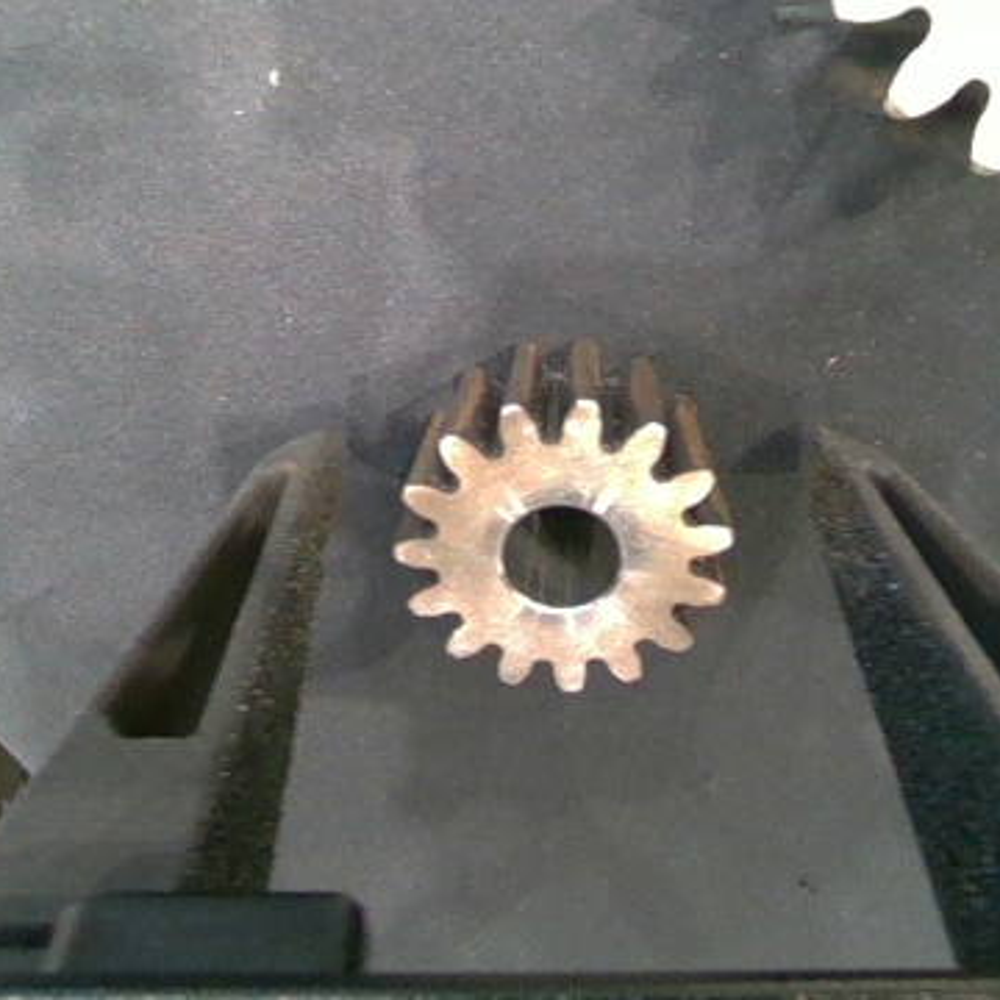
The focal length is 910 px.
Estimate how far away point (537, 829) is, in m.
0.167
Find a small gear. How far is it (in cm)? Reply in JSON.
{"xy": [615, 543], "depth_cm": 10.8}
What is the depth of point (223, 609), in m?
0.096
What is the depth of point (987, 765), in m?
0.077
